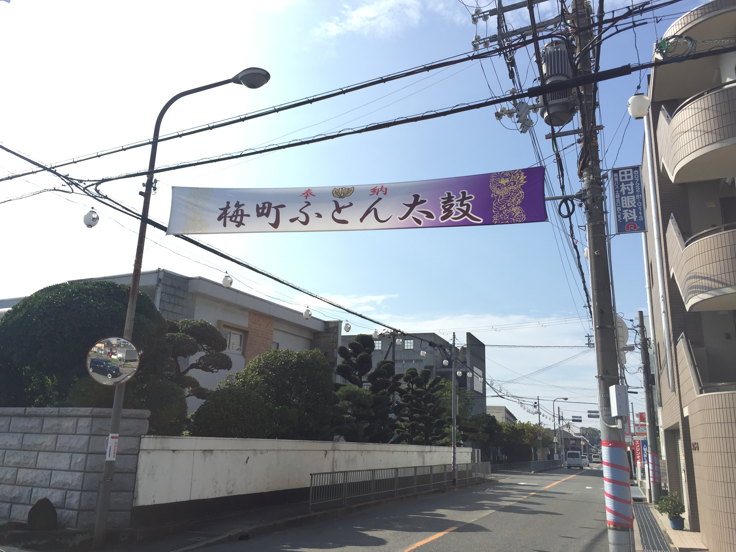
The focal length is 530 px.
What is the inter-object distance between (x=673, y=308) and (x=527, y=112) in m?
9.24

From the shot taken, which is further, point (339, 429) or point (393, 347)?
point (393, 347)

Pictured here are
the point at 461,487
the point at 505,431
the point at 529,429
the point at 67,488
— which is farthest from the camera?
the point at 529,429

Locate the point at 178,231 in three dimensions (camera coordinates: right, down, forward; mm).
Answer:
(-4082, -952, 11453)

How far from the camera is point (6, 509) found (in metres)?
11.0

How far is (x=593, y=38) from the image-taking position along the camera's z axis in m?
9.23

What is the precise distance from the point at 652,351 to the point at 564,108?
17.5 m

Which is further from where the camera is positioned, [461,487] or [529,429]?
[529,429]

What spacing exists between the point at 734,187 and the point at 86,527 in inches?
689

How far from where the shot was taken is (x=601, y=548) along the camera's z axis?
439 inches

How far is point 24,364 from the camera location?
11812 mm

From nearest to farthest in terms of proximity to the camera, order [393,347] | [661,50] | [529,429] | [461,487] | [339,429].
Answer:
[661,50] < [339,429] < [461,487] < [393,347] < [529,429]

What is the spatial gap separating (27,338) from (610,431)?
1165 centimetres

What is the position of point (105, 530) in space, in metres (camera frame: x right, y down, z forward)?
(-4.70, 4.55, 9.53)

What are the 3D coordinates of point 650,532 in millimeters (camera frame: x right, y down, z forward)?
(7187, 6533, 13562)

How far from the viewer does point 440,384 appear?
41.9 meters

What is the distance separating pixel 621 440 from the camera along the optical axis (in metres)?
8.25

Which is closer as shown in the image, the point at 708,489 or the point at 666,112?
the point at 708,489

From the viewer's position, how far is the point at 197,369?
66.8 ft

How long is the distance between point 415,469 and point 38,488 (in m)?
15.0

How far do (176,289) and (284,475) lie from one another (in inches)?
373

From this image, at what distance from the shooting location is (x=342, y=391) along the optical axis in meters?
24.2

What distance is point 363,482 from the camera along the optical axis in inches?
696
